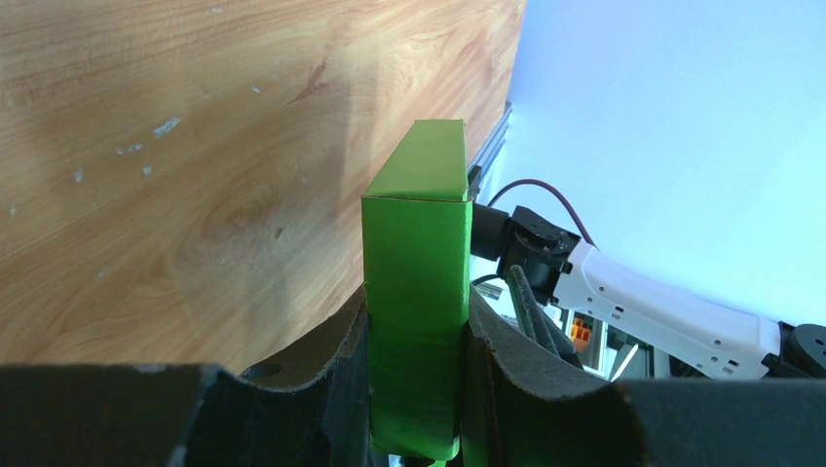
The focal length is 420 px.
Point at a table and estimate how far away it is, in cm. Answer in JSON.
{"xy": [145, 195], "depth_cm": 12.0}
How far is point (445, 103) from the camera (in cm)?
36.6
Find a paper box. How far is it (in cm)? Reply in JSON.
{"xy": [413, 233], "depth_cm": 10.2}
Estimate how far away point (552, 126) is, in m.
0.722
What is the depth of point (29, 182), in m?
0.092
